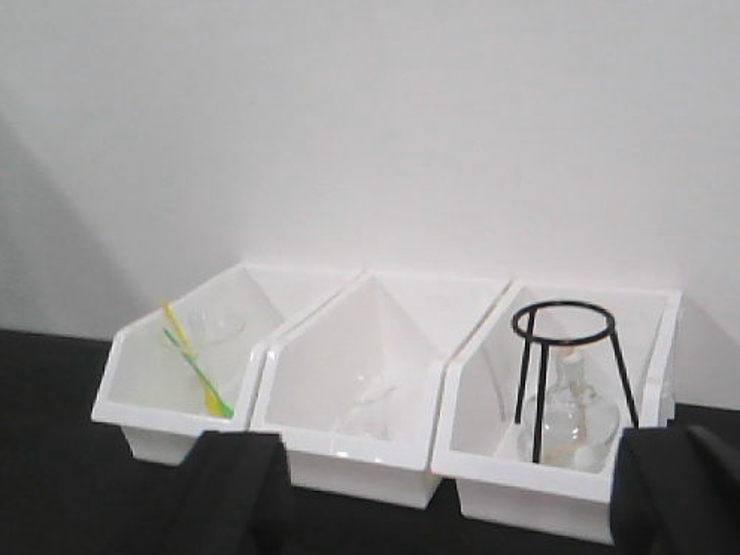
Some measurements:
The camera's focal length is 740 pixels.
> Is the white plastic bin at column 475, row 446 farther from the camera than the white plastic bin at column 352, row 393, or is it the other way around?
The white plastic bin at column 352, row 393.
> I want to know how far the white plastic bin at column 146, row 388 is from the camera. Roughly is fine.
Approximately 676 millimetres.
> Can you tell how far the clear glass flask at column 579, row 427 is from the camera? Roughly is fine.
Approximately 604 millimetres.
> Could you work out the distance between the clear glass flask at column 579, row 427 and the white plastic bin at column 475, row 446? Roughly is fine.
Approximately 88 millimetres.
